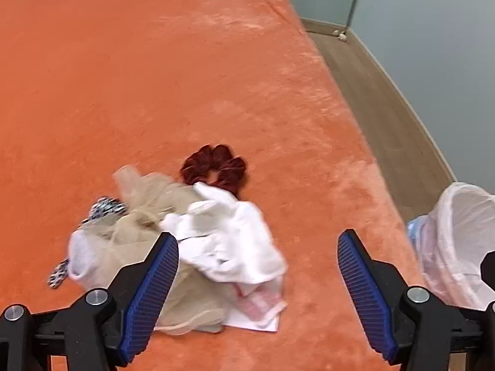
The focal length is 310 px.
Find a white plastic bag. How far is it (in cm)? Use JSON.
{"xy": [470, 222], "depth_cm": 46.8}
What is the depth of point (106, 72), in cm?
49.5
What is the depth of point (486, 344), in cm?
5.2
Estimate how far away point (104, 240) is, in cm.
23.8
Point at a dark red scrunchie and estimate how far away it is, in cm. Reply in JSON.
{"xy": [231, 170], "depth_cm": 37.0}
